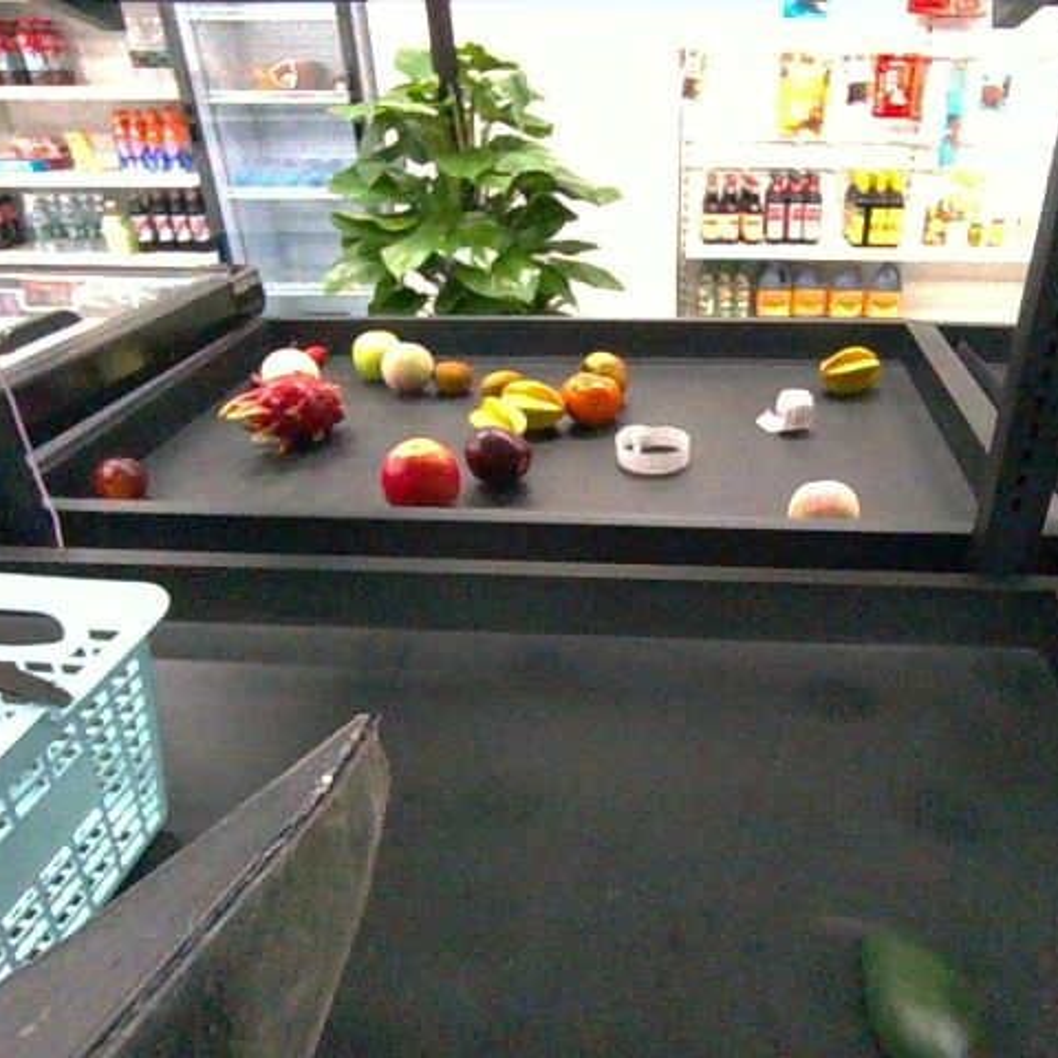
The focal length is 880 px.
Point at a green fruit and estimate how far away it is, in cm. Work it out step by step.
Position in the image: (920, 1003)
Edges: (865, 994), (970, 994)
Size in pixels = 970 - 865 = 105 px
True size ~ 5.9 cm
Distance = focal length * true size / size in pixels = 880 * 5.9 / 105 = 49.4 cm
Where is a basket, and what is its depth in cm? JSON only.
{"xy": [45, 772], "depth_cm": 49.4}
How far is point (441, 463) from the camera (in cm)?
104.2
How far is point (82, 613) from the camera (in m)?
0.557
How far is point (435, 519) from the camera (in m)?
0.896
